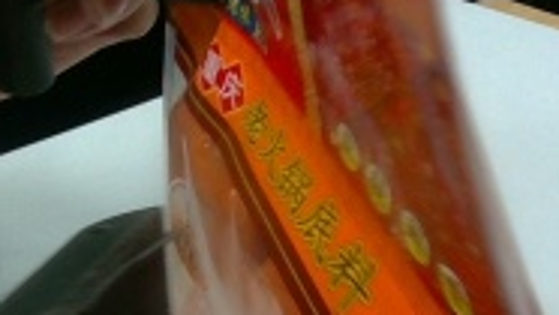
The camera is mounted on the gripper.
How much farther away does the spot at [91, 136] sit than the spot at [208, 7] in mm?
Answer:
From the camera, the spot at [91, 136] is more distant than the spot at [208, 7] by 403 millimeters.
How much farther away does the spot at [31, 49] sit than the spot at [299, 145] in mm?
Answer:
From the camera, the spot at [31, 49] is more distant than the spot at [299, 145] by 118 millimeters.
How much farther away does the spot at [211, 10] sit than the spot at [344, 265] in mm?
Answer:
From the camera, the spot at [211, 10] is more distant than the spot at [344, 265] by 30 millimeters.
